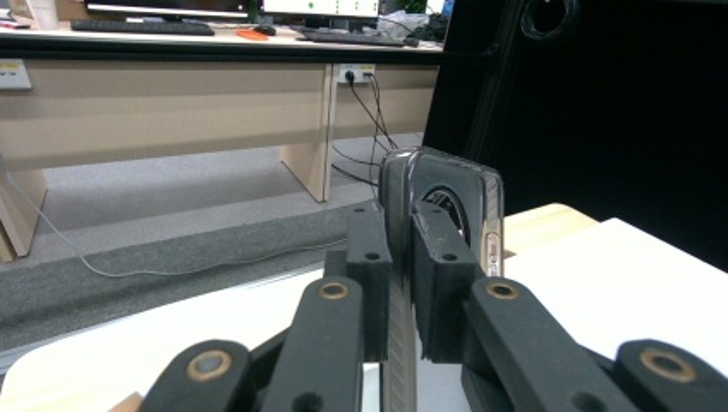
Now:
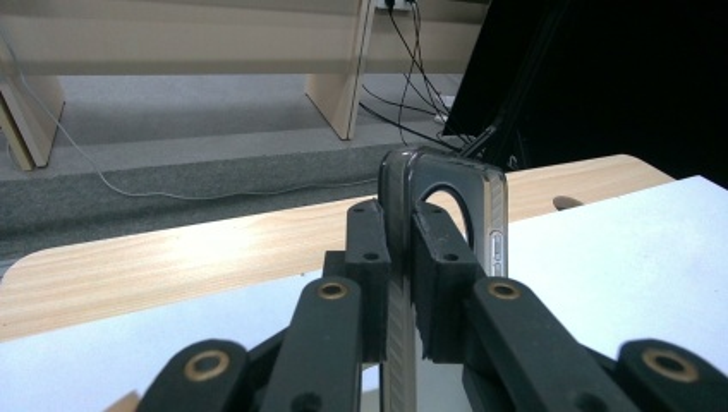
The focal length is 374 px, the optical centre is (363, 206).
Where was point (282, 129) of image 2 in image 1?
[260, 197]
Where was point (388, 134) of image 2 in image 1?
[362, 193]
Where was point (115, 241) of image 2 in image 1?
[104, 332]
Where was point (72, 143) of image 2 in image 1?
[54, 229]
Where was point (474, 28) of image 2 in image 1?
[428, 91]
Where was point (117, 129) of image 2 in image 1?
[99, 212]
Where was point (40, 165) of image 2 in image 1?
[21, 255]
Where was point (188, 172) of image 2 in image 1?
[169, 248]
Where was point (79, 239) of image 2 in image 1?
[61, 326]
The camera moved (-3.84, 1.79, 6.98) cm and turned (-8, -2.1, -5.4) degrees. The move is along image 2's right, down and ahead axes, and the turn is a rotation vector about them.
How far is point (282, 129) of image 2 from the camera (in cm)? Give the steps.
Match in image 1: (260, 197)
Lens distortion: small
With the camera's turn undone = (260, 197) rotated by (8, 2.1, 5.4) degrees = (277, 135)
Parallax in y = 135 - 129 = 6 px, too small to triangulate
Depth: about 181.1 cm
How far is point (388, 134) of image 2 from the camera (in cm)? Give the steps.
Match in image 1: (362, 193)
Lens distortion: small
With the camera's turn undone = (362, 193) rotated by (8, 2.1, 5.4) degrees = (380, 141)
Parallax in x = 380 - 388 = -8 px, too small to triangulate
Depth: about 188.4 cm
